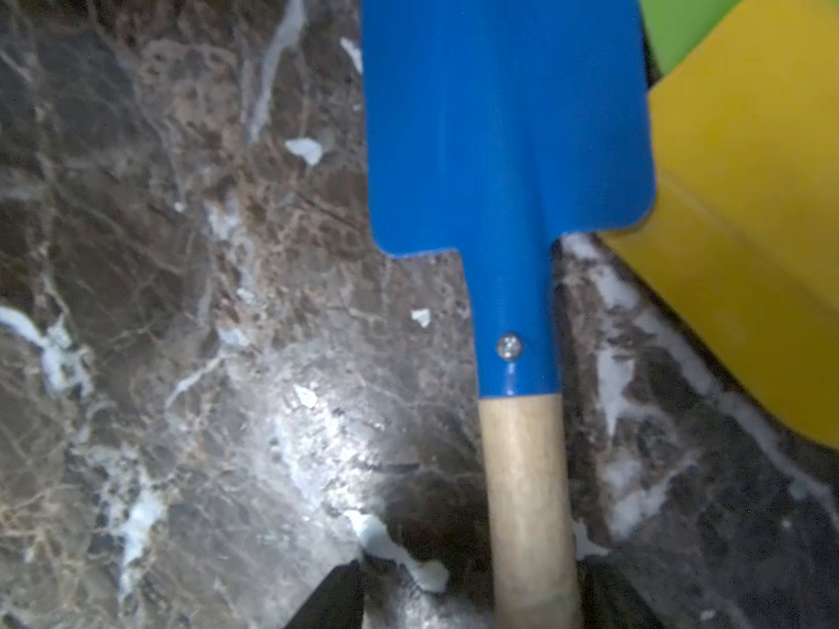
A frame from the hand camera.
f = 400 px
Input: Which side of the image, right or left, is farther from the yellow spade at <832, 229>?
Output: left
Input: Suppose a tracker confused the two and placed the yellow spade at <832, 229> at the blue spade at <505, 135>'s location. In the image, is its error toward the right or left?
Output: left
